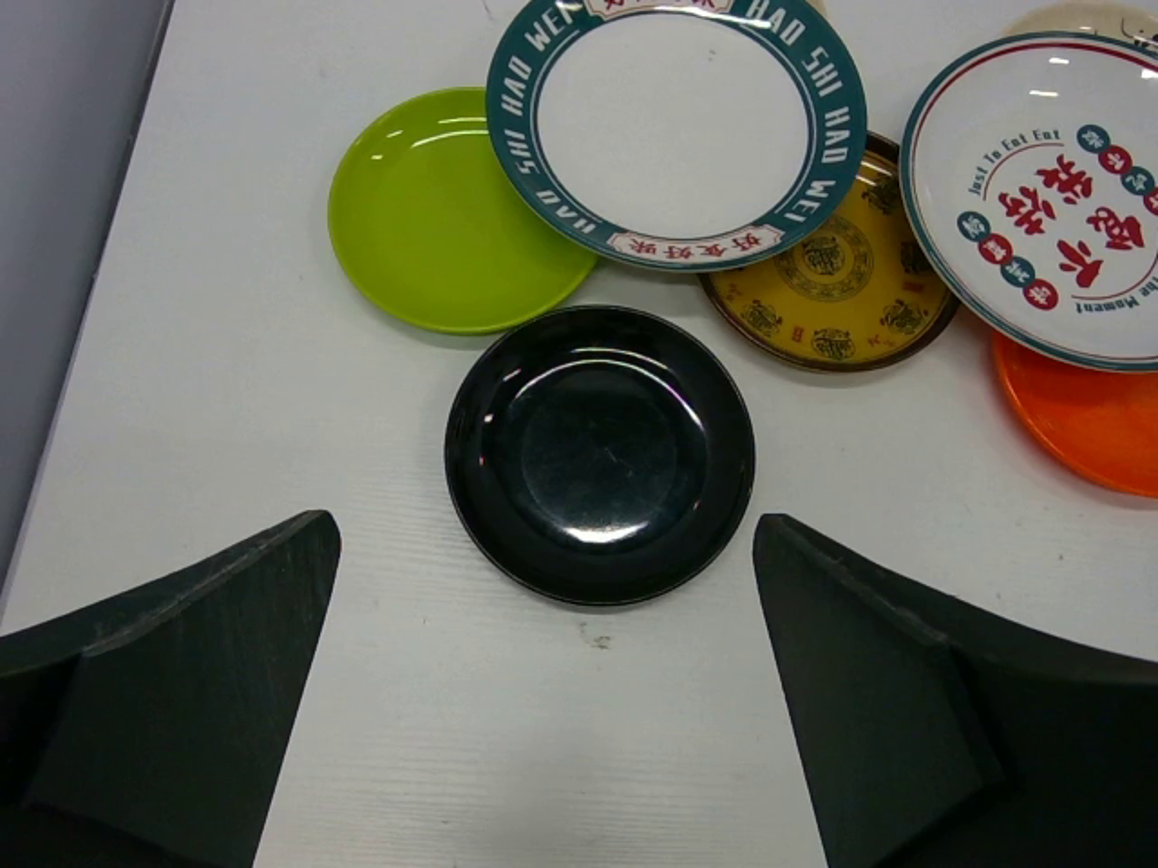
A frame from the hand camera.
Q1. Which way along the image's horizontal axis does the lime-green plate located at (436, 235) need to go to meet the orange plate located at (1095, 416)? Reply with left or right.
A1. right

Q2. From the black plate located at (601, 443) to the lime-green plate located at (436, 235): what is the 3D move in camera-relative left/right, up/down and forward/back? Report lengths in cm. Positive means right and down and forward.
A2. [-8.8, -11.4, 3.3]

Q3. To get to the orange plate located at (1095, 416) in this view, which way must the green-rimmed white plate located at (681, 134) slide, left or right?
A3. right

